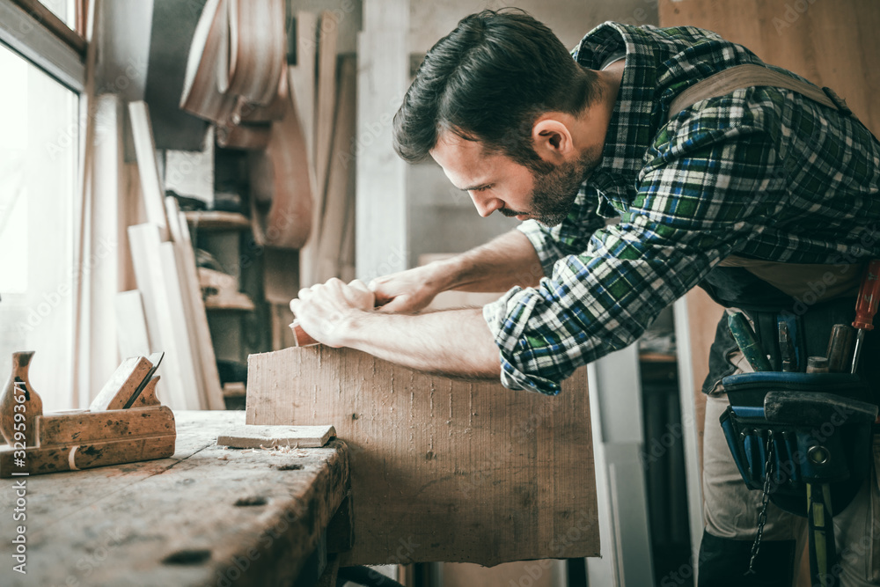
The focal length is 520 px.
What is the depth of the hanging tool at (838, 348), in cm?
95.5
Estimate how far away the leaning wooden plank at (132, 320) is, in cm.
188.2
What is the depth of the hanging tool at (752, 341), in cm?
103.1
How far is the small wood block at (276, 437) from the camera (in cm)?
94.9
